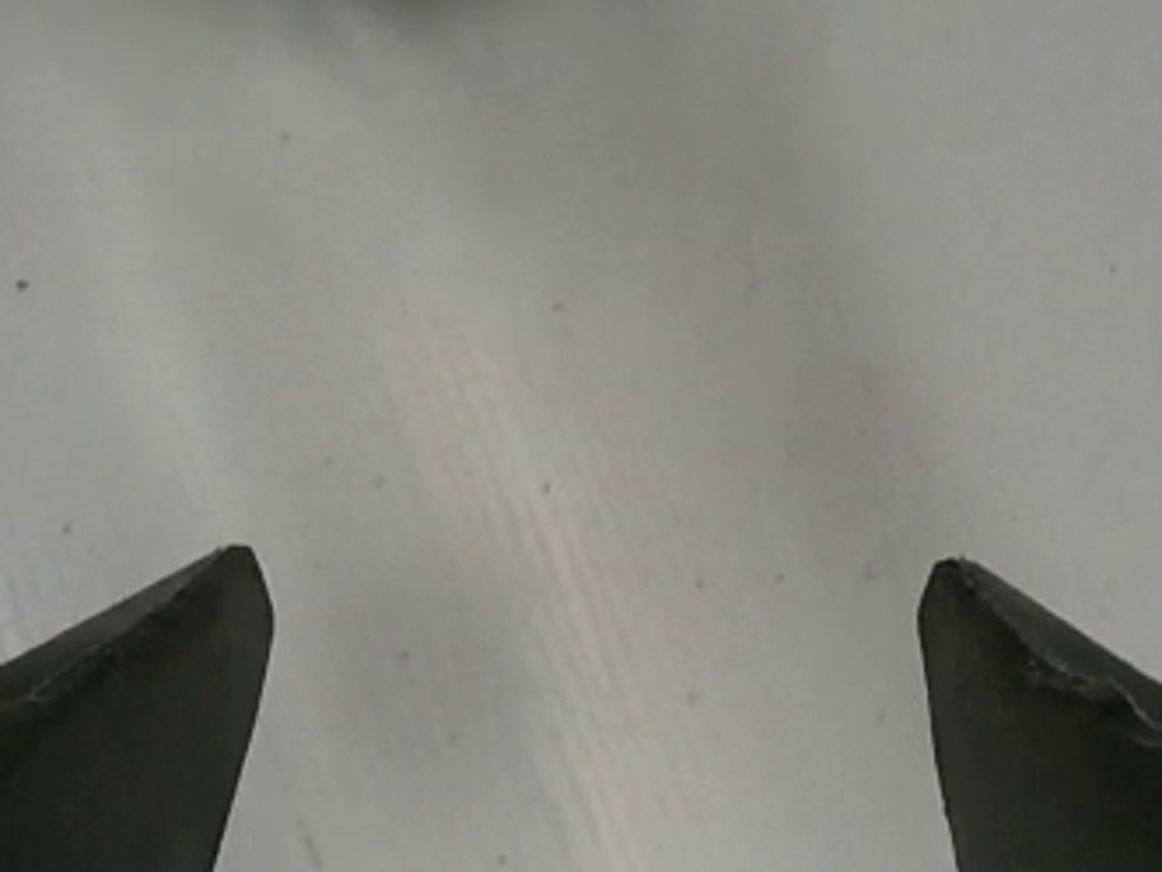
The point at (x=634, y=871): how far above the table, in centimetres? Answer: about 0.0 cm
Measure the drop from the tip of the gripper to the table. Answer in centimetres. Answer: about 13.0 cm
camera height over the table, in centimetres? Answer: about 27.7 cm
